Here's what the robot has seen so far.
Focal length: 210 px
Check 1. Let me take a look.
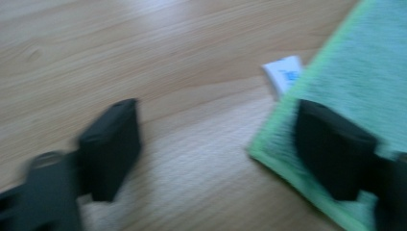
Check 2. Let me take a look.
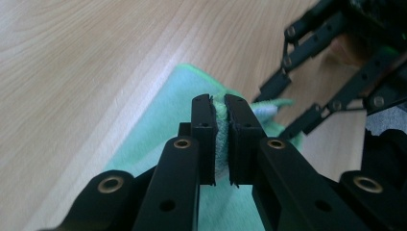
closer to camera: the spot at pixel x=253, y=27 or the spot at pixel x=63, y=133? the spot at pixel x=63, y=133
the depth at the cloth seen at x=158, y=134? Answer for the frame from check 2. 156 mm
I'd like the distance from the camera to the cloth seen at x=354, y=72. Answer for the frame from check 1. 121 mm
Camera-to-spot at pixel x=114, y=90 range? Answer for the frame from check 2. 177 mm
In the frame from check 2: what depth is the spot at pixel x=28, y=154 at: 147 mm
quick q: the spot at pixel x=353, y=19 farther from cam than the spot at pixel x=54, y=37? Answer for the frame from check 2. no
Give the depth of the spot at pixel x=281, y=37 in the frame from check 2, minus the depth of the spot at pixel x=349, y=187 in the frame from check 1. 176 mm
